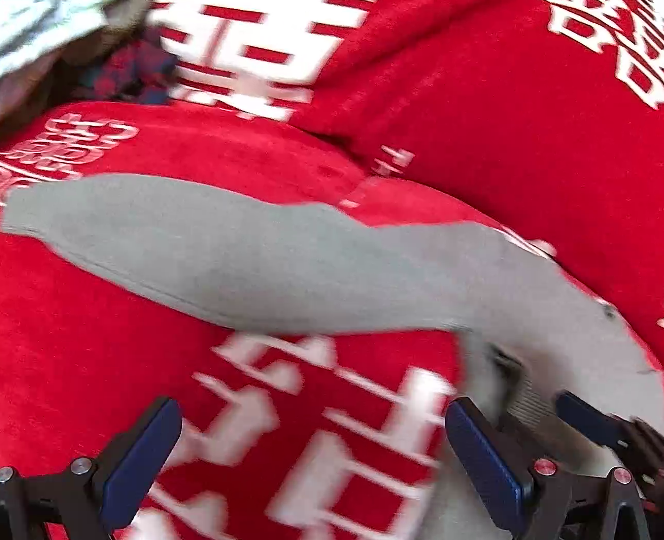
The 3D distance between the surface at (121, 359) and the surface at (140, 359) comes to 1.2 centimeters.
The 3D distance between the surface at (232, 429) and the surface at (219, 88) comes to 47.0 centimeters.
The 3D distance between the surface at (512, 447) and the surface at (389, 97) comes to 39.9 centimeters.
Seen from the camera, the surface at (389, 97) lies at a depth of 36.1 centimeters.
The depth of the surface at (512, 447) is 6.9 centimeters.
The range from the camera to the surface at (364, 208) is 33.2 centimeters.
